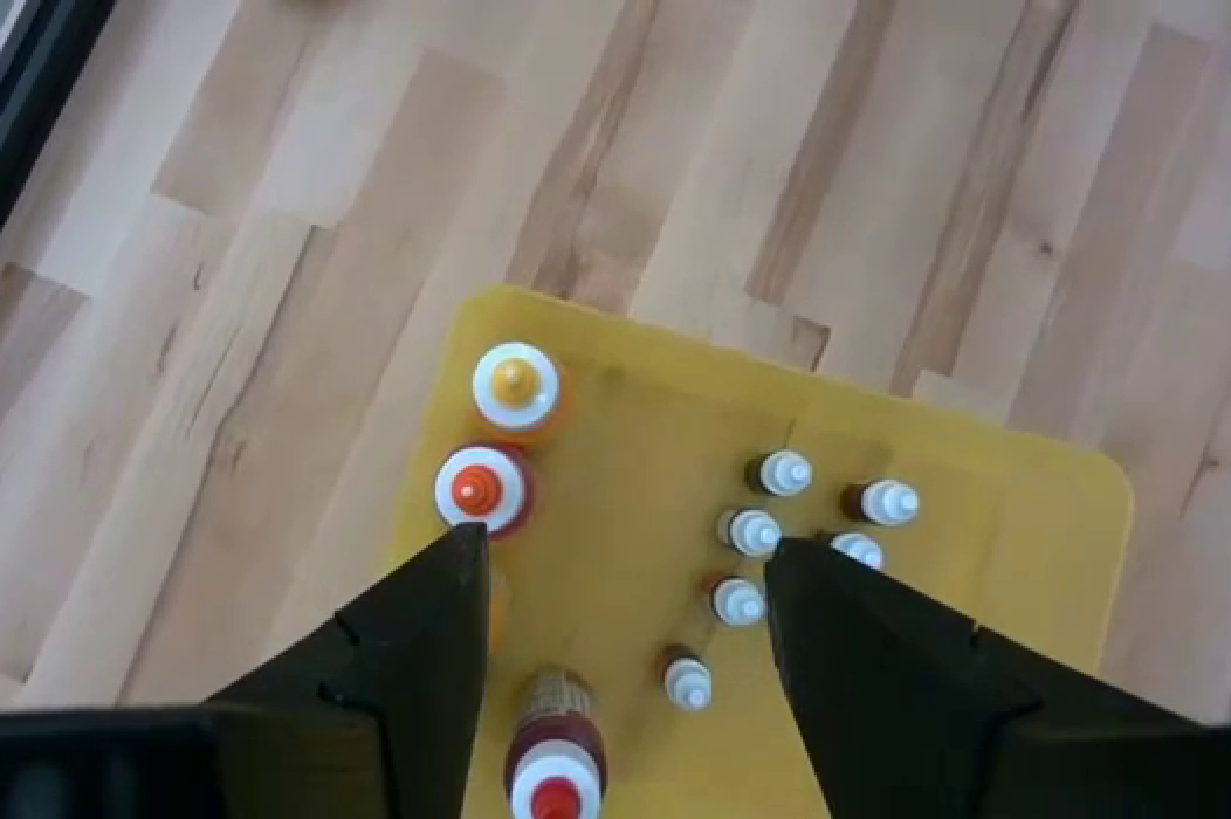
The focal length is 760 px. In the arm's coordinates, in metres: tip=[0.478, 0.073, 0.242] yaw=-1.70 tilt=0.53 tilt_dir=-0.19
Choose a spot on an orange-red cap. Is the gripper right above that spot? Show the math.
Orange-red cap: at (476, 490)
Spot straight below the gripper: (578, 565)
Error right in the image ≈ -0.035 m
Error up in the image ≈ 0.023 m
Image right, in the arm's axes = (cos(yaw), sin(yaw)) = (cos(-1.70), sin(-1.70)) = (-0.129, -0.992)
Image up, in the arm's axes = (-sin(yaw), cos(yaw)) = (0.992, -0.129)
Move = error right × image right + error up × image up = -0.035 × (-0.129, -0.992) + 0.023 × (0.992, -0.129) = (0.027, 0.032) m
Target = tip + move = (0.478, 0.073) + (0.027, 0.032) = (0.505, 0.105) m
Distance to move = √(0.027² + 0.032²) = 0.042 m
Lined up (within 0.02 m)? 0.042 ≥ 0.02, so no
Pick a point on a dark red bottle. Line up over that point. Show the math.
Dark red bottle: at (555, 785)
Spot straight below the gripper: (578, 565)
Error right in the image ≈ -0.012 m
Error up in the image ≈ -0.065 m
Image right, in the arm's axes = (cos(yaw), sin(yaw)) = (cos(-1.70), sin(-1.70)) = (-0.129, -0.992)
Image up, in the arm's axes = (-sin(yaw), cos(yaw)) = (0.992, -0.129)
Move = error right × image right + error up × image up = -0.012 × (-0.129, -0.992) + (-0.065) × (0.992, -0.129) = (-0.063, 0.020) m
Target = tip + move = (0.478, 0.073) + (-0.063, 0.020) = (0.415, 0.093) m
Distance to move = √((-0.063)² + 0.020²) = 0.066 m
Lined up before the move (within 0.02 m)? 0.066 ≥ 0.02, so no
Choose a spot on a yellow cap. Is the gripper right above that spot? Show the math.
Yellow cap: at (513, 382)
Spot straight below the gripper: (578, 565)
Error right in the image ≈ -0.024 m
Error up in the image ≈ 0.055 m
Image right, in the arm's axes = (cos(yaw), sin(yaw)) = (cos(-1.70), sin(-1.70)) = (-0.129, -0.992)
Image up, in the arm's axes = (-sin(yaw), cos(yaw)) = (0.992, -0.129)
Move = error right × image right + error up × image up = -0.024 × (-0.129, -0.992) + 0.055 × (0.992, -0.129) = (0.058, 0.017) m
Target = tip + move = (0.478, 0.073) + (0.058, 0.017) = (0.536, 0.090) m
Distance to move = √(0.058² + 0.017²) = 0.060 m
Lined up (within 0.02 m)? 0.060 ≥ 0.02, so no
